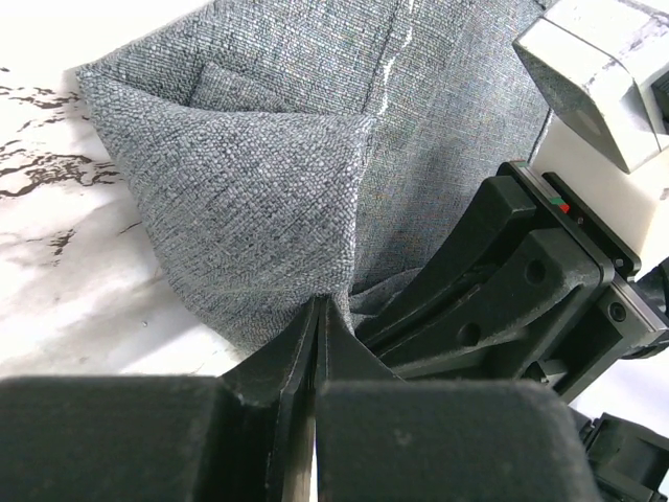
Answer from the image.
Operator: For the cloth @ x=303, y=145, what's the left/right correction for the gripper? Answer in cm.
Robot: left by 0.2cm
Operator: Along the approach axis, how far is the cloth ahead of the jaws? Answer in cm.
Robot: 0.9cm
